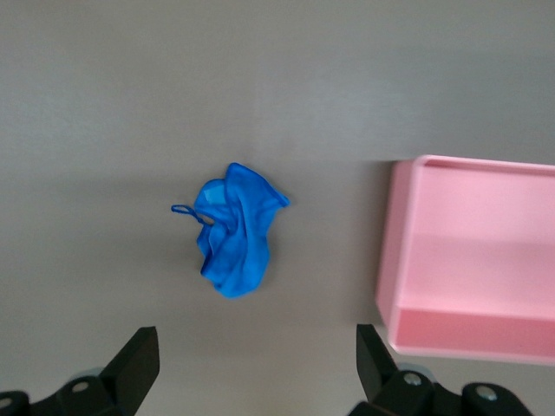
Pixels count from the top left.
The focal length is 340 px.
How far is it, along the gripper's heading, from the fingertips to the pink bin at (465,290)? Give it in cm.
Answer:
Approx. 31.7cm.
Sideways distance, fingertips to the pink bin? Give it in cm.
Answer:
28.8cm right.
